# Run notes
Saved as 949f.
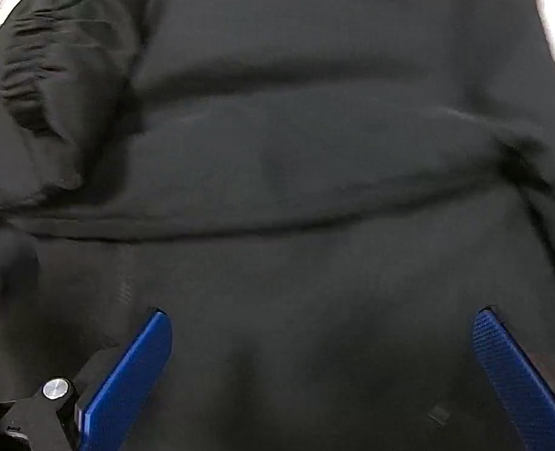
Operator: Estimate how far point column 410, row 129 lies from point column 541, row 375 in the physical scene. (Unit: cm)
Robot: About 12.8 cm apart.
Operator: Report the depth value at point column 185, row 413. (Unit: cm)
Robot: It's roughly 18.6 cm from the lens.
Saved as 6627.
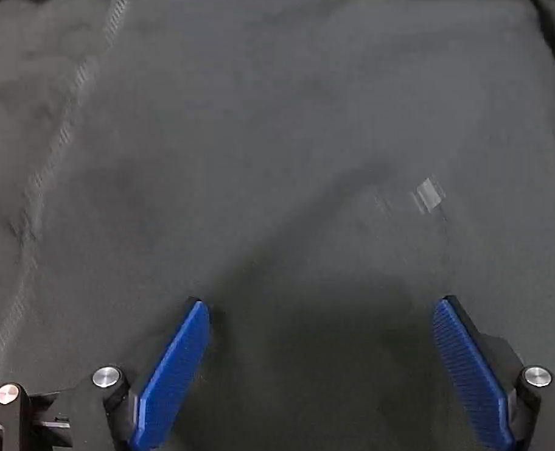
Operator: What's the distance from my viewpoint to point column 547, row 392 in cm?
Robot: It's roughly 5.8 cm from the lens.
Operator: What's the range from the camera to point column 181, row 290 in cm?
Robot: I'd say 14.4 cm.
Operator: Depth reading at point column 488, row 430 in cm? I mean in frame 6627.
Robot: Somewhere near 6.4 cm.
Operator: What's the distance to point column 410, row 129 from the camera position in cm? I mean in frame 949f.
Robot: Roughly 16.4 cm from the viewpoint.
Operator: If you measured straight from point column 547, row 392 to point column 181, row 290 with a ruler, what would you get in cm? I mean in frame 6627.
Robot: About 12.8 cm.
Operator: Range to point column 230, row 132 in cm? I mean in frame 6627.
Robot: It's 15.1 cm away.
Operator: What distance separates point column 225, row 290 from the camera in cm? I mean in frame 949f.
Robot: Estimated at 19.5 cm.
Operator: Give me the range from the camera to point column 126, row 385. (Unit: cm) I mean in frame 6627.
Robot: 7.6 cm.
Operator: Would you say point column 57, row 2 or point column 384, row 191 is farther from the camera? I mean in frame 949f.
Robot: Point column 57, row 2 is further away.
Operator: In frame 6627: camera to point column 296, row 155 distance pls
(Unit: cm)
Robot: Roughly 14.3 cm.
